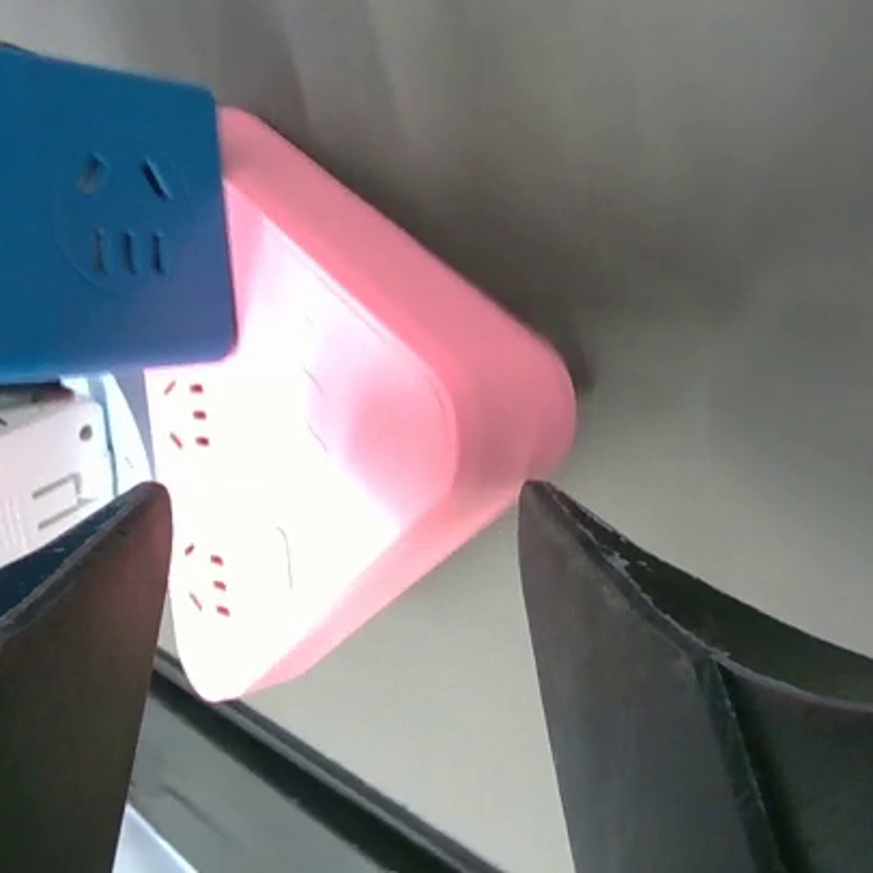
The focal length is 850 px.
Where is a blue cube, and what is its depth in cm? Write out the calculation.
Position in the image: (33, 213)
Edge pixels: (18, 49), (49, 379)
Apparent size = sqrt((49 - 18)^2 + (379 - 49)^2) = 331 px
Physical size ≈ 5.8 cm
Depth = focal length * physical size / apparent size = 850 * 5.8 / 331 = 14.9 cm
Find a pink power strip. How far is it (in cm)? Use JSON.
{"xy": [381, 411], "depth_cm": 15.0}
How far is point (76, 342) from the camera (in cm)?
15.8
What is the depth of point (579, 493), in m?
0.183
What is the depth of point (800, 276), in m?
0.134
